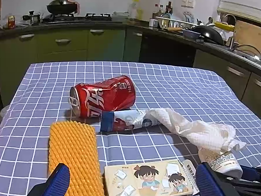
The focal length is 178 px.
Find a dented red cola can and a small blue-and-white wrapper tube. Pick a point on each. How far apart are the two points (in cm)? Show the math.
Dented red cola can: at (102, 96), depth ≈ 28.9 cm
Small blue-and-white wrapper tube: at (126, 122), depth ≈ 27.6 cm
Gap in the image plane ≈ 5.7 cm
Depth gap = 28.9 - 27.6 = 1.3 cm
Total distance = sqrt(gap in the image plane^2 + depth gap^2) = sqrt(5.7^2 + 1.3^2) = 5.8 cm
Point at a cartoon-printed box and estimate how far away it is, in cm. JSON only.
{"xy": [149, 183], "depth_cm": 19.2}
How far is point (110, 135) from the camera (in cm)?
27.7
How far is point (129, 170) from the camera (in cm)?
20.6
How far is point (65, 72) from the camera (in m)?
0.467
